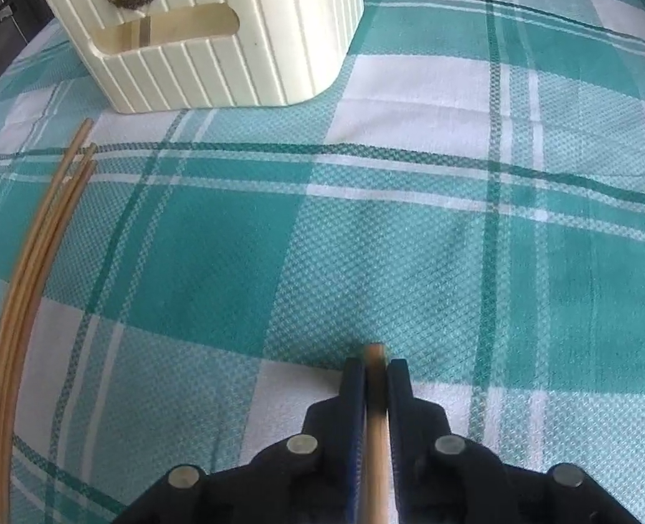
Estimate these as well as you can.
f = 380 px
- How far does the camera sit from the surface at (372, 491)? Answer in cm. Reply in plain English.
- Relative to the camera, the surface at (372, 491) sits at a depth of 10.9 cm.
- How far does the camera sit from the surface at (359, 114)? Answer in cm. Reply in plain English.
- Relative to the camera, the surface at (359, 114) sits at a depth of 17.8 cm.
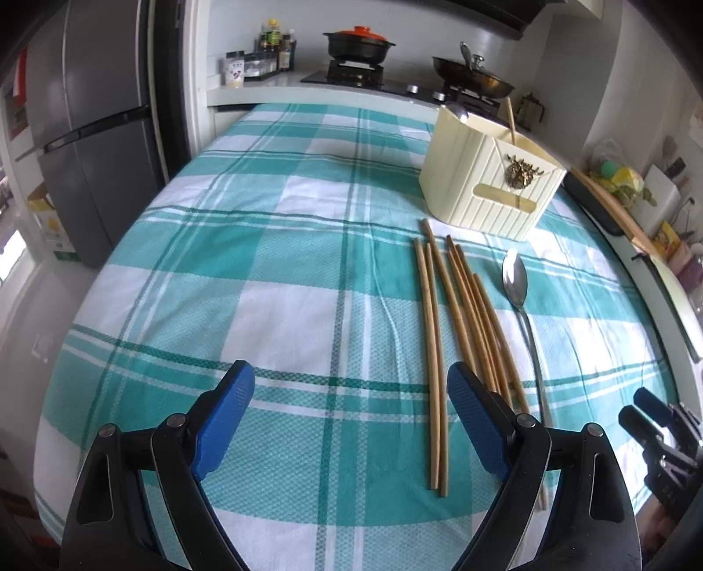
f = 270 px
- How far does the camera sit from the surface at (327, 410)? Answer in cm. Reply in plain English.
- Relative to the camera, the surface at (327, 410) sits at a depth of 16.1 cm.
- How far does the camera sit from the surface at (147, 304)? Answer in cm. Reply in plain English.
- Relative to the camera, the surface at (147, 304) sits at a depth of 18.4 cm.
